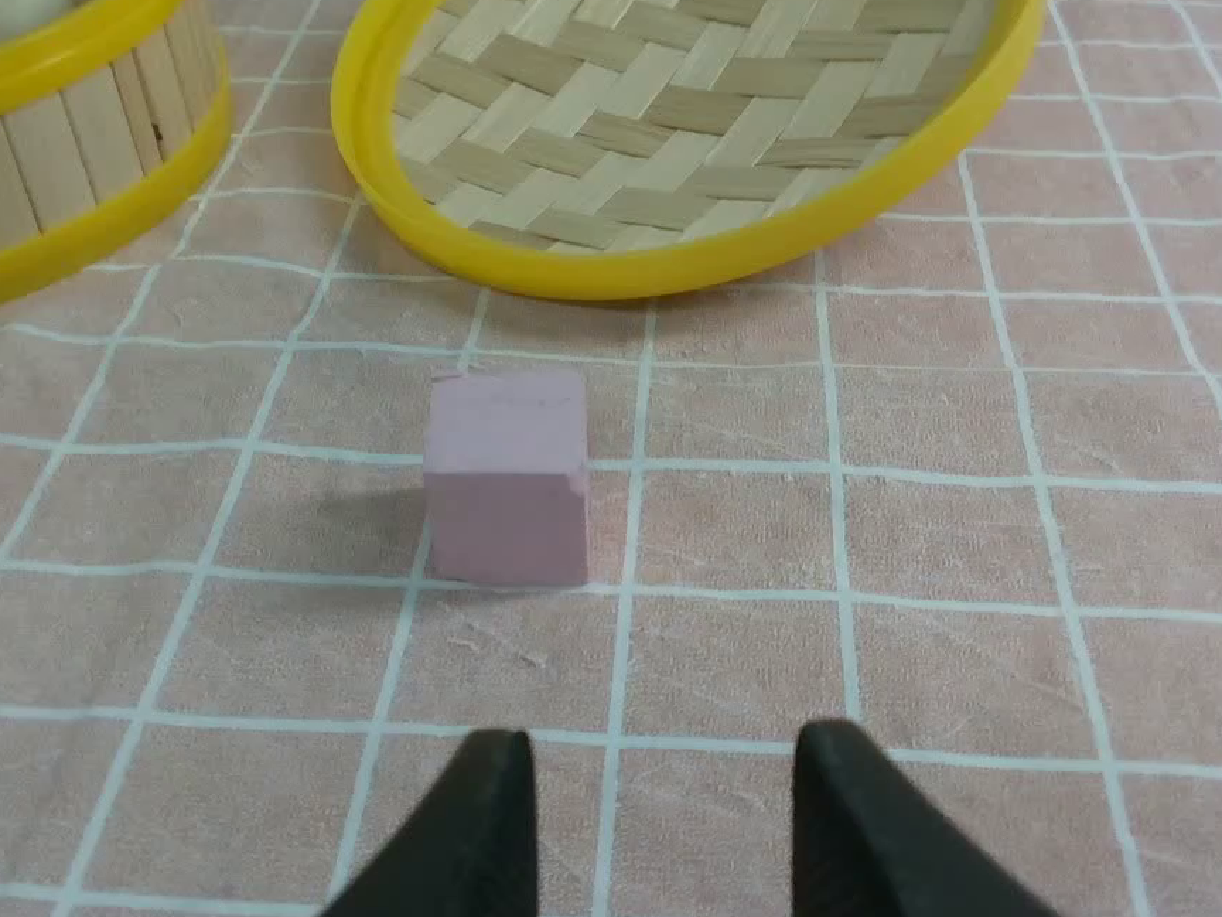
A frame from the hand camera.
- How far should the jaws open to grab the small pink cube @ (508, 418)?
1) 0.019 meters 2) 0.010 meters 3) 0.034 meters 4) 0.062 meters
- 3) 0.034 meters
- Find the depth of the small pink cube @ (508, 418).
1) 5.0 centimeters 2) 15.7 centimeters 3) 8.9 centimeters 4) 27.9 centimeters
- 4) 27.9 centimeters
